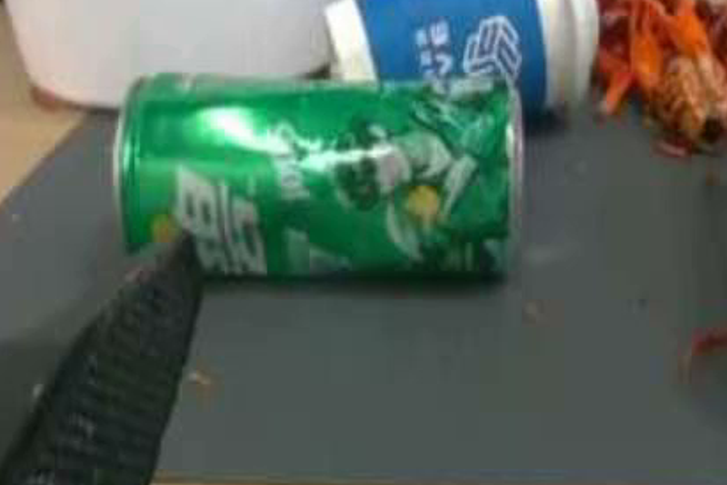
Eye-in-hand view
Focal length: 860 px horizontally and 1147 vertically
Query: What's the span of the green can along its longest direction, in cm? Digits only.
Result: 14.2
